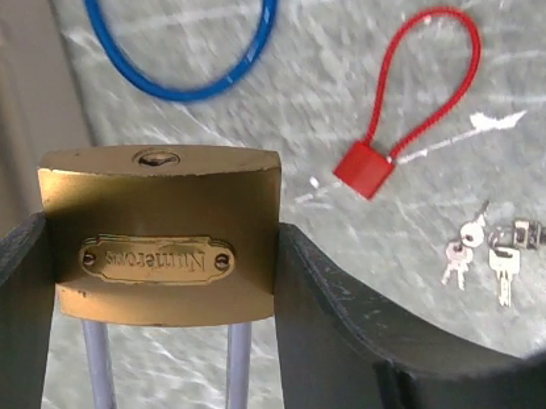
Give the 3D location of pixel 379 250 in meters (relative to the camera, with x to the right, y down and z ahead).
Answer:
(0.077, 0.033, 0.438)

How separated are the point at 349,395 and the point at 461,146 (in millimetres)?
353

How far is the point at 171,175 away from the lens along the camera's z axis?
12.5 cm

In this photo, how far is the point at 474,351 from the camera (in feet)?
0.255

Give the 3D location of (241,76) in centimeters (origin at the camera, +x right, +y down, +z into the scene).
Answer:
(-2.7, -10.5, 46.2)

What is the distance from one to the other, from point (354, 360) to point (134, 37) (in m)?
0.488

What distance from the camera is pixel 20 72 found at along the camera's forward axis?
0.469 m

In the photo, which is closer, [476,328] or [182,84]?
[476,328]

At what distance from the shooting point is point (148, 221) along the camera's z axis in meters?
0.130

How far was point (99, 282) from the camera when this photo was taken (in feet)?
0.451

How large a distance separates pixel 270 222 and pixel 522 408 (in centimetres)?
9.6

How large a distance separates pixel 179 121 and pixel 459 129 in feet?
0.761

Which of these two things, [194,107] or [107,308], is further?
[194,107]

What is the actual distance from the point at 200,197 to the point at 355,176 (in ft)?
0.973

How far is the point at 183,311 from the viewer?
5.65 inches

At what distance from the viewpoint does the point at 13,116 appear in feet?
1.470

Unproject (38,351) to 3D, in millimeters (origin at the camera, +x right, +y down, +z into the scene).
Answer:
(-48, 30, 112)

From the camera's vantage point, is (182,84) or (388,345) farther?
(182,84)

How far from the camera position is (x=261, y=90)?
1.513 feet

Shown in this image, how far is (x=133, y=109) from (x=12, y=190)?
0.136 meters

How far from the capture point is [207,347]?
0.518 metres

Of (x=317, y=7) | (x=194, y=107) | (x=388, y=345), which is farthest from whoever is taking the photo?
(x=194, y=107)

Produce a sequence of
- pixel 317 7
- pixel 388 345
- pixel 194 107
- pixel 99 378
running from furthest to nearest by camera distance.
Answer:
pixel 194 107 > pixel 317 7 > pixel 99 378 > pixel 388 345
